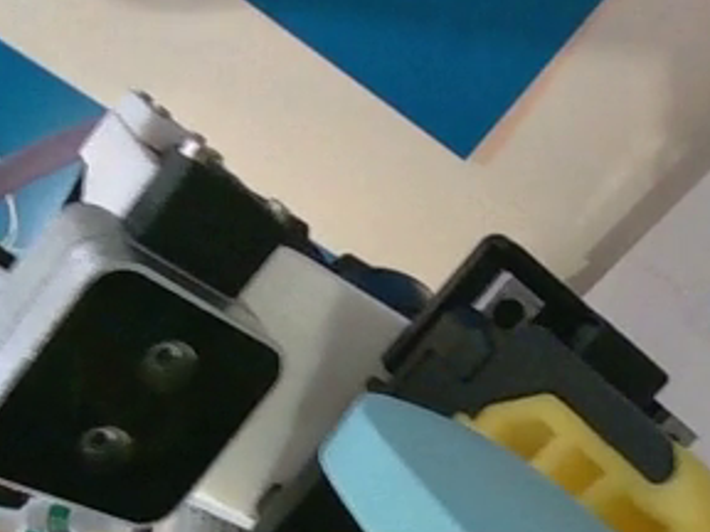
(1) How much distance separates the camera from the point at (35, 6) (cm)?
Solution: 68.9cm
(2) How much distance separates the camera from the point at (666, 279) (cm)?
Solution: 68.8cm
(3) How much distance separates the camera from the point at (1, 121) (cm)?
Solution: 72.6cm
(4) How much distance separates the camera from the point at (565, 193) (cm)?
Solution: 78.0cm
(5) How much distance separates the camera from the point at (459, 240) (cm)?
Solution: 79.5cm
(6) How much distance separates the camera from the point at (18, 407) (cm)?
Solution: 15.9cm
